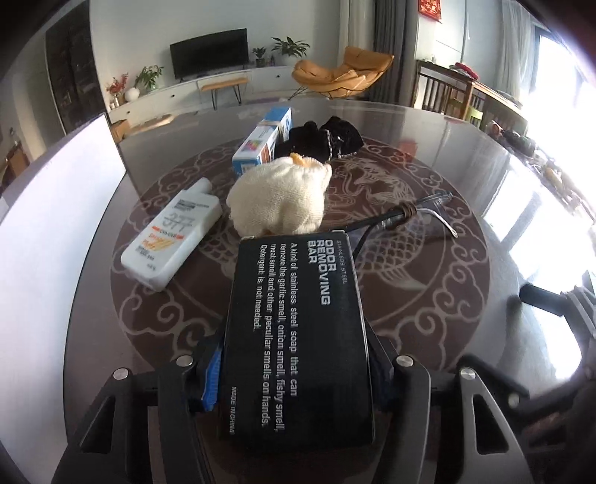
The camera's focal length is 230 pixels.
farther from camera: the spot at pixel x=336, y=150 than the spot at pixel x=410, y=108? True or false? False
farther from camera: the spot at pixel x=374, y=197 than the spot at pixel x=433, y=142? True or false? False
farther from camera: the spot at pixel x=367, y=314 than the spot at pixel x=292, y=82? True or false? False
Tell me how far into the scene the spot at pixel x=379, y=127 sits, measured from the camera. It's about 322 millimeters away.
